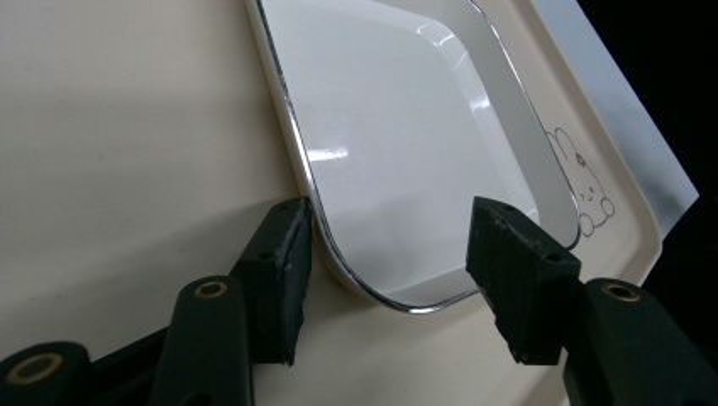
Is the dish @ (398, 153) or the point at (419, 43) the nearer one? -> The dish @ (398, 153)
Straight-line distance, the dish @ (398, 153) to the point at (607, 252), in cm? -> 16.8 cm
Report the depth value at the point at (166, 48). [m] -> 0.119 m
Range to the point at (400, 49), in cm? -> 19.2 cm
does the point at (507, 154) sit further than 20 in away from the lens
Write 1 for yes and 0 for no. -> 0
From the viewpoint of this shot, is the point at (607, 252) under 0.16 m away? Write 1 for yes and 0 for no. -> 0
